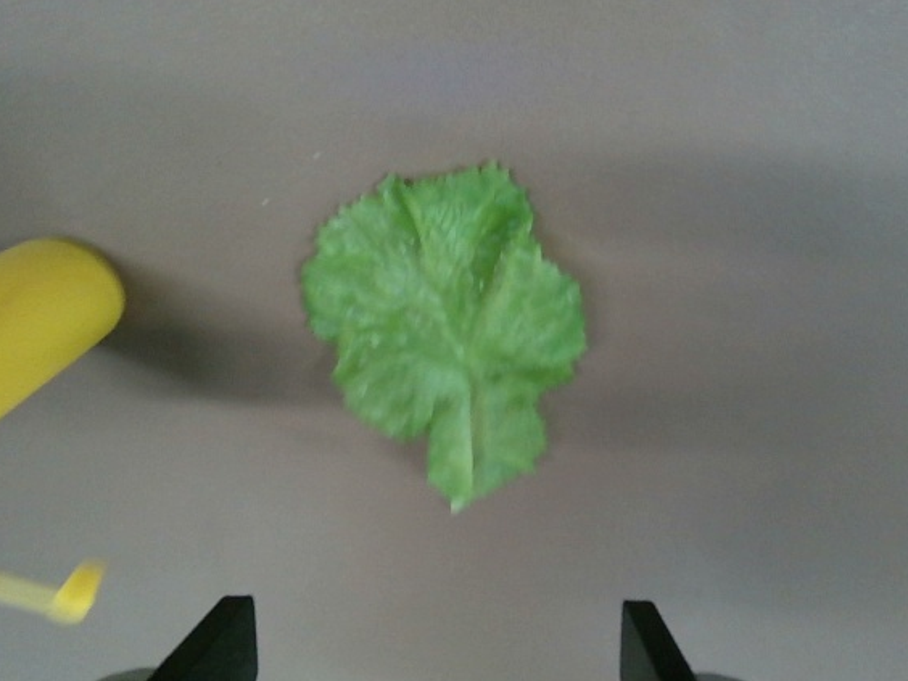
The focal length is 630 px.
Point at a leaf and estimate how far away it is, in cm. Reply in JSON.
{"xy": [441, 345], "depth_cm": 26.8}
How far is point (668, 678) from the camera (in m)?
0.115
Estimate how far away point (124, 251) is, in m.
0.269
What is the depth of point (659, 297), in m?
0.282
